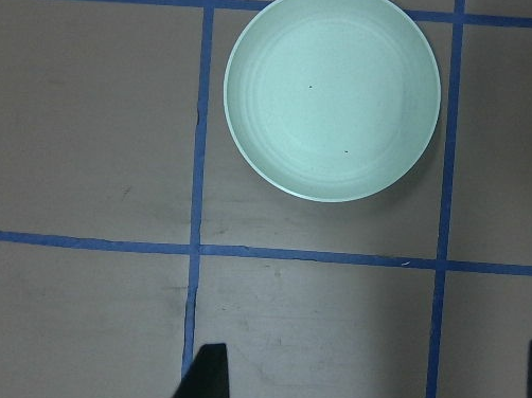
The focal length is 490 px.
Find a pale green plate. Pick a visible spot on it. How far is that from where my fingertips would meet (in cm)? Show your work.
Where the fingertips would meet: at (374, 353), depth ≈ 16.0 cm
Pale green plate: at (332, 83), depth ≈ 47.2 cm
Ahead = object depth - fingertip depth = 47.2 - 16.0 = 31.2 cm
Right of the fingertips ≈ -1.8 cm
Down from the fingertips ≈ -14.7 cm
Total distance = sqrt(ahead^2 + right^2 + down^2) = sqrt(31.2^2 + (-1.8)^2 + (-14.7)^2) = 34.5 cm
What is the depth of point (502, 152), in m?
0.48
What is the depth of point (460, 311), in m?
0.48
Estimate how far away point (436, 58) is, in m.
0.47
